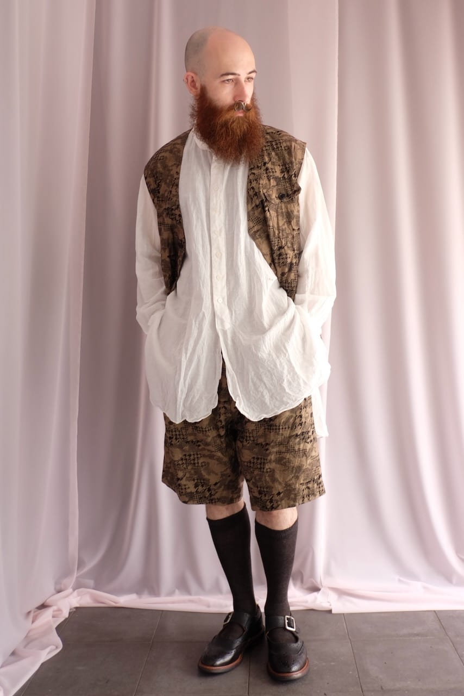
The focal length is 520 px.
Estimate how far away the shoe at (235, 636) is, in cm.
156.3
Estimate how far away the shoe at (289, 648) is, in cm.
154.9
